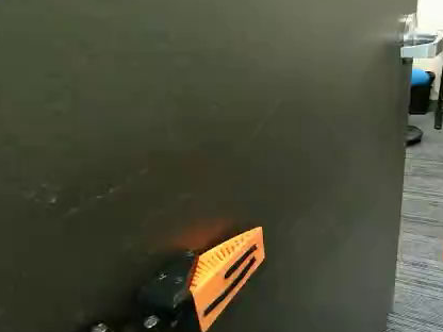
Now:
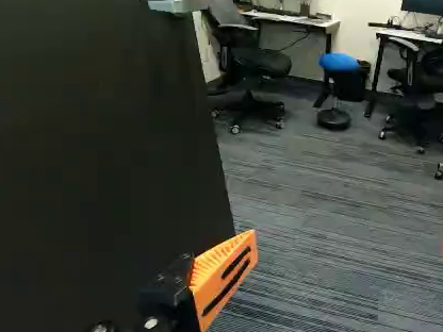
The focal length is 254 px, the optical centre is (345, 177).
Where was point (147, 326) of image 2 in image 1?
on the gripper
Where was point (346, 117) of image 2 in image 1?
[418, 131]
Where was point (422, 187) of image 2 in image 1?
out of view
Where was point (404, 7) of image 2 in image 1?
out of view
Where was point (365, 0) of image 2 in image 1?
[425, 11]
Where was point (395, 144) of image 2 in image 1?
out of view
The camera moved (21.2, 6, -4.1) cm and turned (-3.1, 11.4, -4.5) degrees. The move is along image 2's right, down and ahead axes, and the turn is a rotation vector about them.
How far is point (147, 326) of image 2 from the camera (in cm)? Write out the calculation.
Same point in image 1: it moves with the camera, so can't triangulate
Depth ≈ 10.2 cm
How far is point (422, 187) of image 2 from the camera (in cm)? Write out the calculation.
Same point in image 1: out of view, so can't triangulate
Depth ≈ 175.2 cm
